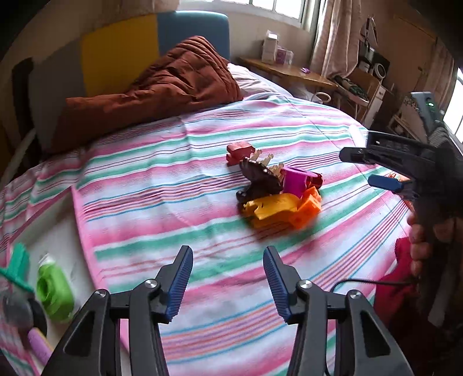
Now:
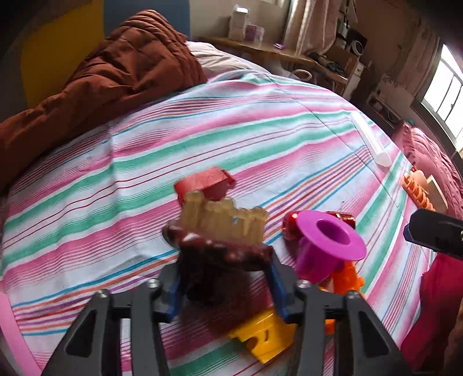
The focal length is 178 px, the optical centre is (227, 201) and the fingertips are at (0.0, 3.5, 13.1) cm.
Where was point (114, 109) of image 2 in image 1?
[183, 108]
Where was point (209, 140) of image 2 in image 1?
[242, 133]
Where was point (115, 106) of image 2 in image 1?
[184, 106]
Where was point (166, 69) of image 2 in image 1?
[217, 88]
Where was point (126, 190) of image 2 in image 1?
[196, 149]
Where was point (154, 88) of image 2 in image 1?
[210, 100]
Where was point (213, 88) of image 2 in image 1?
[247, 104]
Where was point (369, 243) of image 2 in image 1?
[339, 199]
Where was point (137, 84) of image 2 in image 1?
[198, 95]
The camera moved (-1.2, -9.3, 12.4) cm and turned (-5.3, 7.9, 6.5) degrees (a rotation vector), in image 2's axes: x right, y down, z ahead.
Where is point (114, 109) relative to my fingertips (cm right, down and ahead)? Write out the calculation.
Same point in image 1: (183, 108)
Lens distortion: too large to triangulate
Depth ≈ 17.8 cm
Right of the camera ≈ -15.1 cm
Down from the camera ≈ -12.3 cm
Offset = (right, down, depth) - fingertips = (-15.1, -12.3, 17.8) - (0.0, 3.5, 13.1) = (-15.1, -15.8, 4.7) cm
Between the fingers? no
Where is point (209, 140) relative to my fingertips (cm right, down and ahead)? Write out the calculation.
Same point in image 1: (242, 133)
Lens distortion: too large to triangulate
Depth ≈ 18.7 cm
Right of the camera ≈ -2.0 cm
Down from the camera ≈ -6.7 cm
Offset = (right, down, depth) - fingertips = (-2.0, -6.7, 18.7) - (0.0, 3.5, 13.1) = (-2.0, -10.2, 5.6) cm
Between the fingers? no
